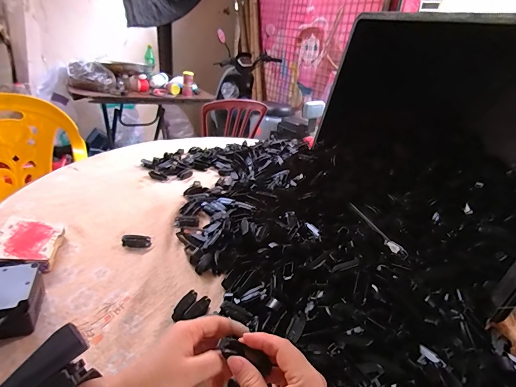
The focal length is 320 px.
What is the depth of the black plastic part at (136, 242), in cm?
57.8
